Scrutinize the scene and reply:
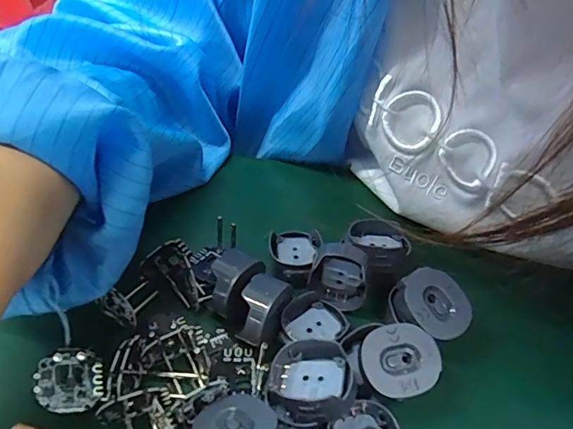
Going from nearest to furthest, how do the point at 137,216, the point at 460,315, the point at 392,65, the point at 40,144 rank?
the point at 40,144, the point at 137,216, the point at 460,315, the point at 392,65

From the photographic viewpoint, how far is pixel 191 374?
7.16 inches

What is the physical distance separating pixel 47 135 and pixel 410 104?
152mm

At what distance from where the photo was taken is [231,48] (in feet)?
0.859

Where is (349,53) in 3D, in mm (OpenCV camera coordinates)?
(28, -72, 213)

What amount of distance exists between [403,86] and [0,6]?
68.93 inches

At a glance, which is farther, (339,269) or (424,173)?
(424,173)

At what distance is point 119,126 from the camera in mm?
150

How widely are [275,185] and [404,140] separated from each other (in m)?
0.084

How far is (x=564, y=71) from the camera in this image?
0.153m

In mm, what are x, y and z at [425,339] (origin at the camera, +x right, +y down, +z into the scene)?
(50, 45, 172)

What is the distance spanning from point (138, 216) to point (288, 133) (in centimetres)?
12.5

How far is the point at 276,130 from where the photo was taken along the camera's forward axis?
10.72 inches

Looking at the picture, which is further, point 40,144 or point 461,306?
point 461,306

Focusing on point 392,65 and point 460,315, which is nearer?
point 460,315

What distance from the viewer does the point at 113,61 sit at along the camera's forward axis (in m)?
0.253

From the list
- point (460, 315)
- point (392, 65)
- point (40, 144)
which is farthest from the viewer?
point (392, 65)

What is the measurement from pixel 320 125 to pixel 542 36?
113mm

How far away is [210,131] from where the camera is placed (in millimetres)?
270

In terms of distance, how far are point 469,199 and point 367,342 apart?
3.41 inches

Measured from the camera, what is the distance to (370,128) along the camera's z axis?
0.238m

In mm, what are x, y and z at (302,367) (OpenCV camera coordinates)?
(6, 54, 170)

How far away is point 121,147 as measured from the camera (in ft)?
0.507
